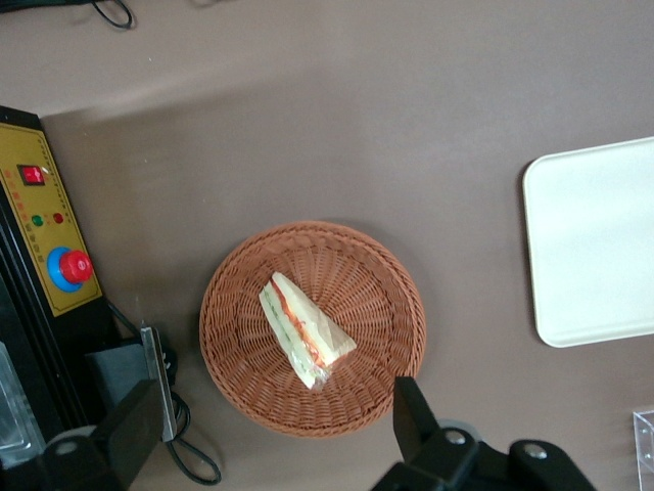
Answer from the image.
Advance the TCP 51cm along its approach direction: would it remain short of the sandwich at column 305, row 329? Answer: nope
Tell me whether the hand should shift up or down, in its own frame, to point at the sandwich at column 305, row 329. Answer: down
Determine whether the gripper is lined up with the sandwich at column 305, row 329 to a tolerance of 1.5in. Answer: nope
